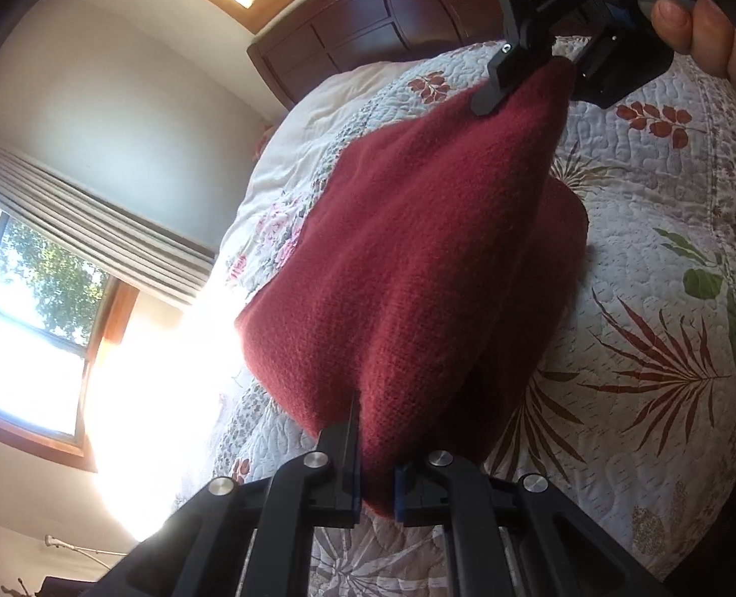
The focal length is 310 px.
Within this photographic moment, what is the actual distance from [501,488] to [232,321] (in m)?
0.943

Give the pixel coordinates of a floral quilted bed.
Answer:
(677,430)

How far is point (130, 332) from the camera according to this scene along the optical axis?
4.647 ft

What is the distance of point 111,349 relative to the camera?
4.394 feet

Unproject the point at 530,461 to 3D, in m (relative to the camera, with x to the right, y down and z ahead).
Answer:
(0.090, 0.088, 0.136)

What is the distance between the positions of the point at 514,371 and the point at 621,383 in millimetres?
75

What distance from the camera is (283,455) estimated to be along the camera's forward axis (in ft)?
0.802

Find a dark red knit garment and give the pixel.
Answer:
(415, 260)

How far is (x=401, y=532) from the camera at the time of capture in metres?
0.152

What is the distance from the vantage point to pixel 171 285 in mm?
1456

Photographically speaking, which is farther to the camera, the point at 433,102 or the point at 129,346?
the point at 129,346

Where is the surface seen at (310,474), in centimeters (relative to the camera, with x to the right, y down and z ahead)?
(-1.5, 4.3, 6.7)

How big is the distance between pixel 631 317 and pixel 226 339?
0.961 meters

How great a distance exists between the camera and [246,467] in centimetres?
28.4

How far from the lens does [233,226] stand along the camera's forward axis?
1067mm

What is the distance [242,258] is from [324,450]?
38.24 inches

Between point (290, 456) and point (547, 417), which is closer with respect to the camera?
point (547, 417)

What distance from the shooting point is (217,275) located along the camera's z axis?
3.431ft

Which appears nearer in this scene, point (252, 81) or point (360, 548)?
point (360, 548)
